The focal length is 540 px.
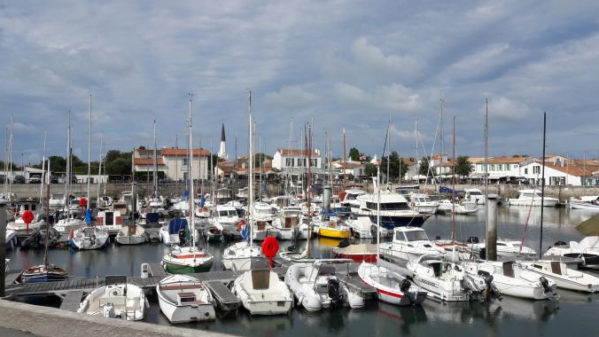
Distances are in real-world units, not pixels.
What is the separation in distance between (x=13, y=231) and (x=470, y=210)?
49887mm

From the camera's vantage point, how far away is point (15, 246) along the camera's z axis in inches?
1518

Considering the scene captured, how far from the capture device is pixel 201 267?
86.6 ft

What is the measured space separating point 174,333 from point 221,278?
14386 millimetres

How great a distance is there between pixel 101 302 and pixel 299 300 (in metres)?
6.97

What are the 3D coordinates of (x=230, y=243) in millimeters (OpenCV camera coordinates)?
(-5087, 5567, 40303)

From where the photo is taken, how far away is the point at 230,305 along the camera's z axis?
1935 cm

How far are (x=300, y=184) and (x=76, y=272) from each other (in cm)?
5155

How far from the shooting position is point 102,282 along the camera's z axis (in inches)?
855

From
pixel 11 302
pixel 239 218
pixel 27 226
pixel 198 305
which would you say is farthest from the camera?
pixel 239 218

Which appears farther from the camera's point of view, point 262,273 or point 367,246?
point 367,246

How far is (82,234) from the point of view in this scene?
37.3 m

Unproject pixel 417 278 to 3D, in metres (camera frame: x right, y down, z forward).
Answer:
(5.11, 4.77, 23.16)

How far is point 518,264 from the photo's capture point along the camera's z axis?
2459 cm

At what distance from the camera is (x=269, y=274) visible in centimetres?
2064

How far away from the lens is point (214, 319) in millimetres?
18729

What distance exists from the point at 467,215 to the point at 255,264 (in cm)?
4668

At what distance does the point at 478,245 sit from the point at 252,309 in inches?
712

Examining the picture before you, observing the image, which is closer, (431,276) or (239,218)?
(431,276)

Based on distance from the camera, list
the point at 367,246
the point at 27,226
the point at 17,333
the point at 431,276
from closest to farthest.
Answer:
the point at 17,333
the point at 431,276
the point at 367,246
the point at 27,226

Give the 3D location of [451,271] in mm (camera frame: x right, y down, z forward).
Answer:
(6379, 4336, 22455)

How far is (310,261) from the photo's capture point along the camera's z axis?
1058 inches

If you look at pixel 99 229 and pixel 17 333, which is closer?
pixel 17 333
